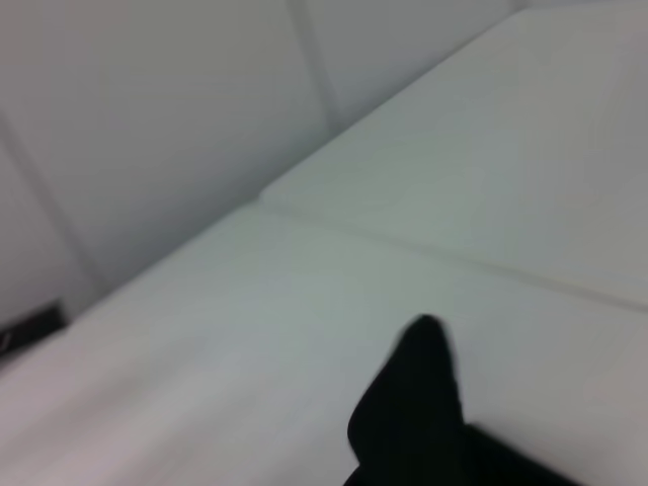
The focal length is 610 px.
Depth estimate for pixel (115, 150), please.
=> 76.9cm.
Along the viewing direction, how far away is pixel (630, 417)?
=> 35.2cm.
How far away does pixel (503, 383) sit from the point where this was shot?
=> 40.6cm.
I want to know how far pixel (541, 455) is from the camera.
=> 35.4cm.
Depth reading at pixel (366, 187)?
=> 70.7cm.
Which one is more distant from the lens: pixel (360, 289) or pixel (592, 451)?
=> Pixel (360, 289).
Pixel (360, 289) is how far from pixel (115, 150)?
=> 39.9cm.
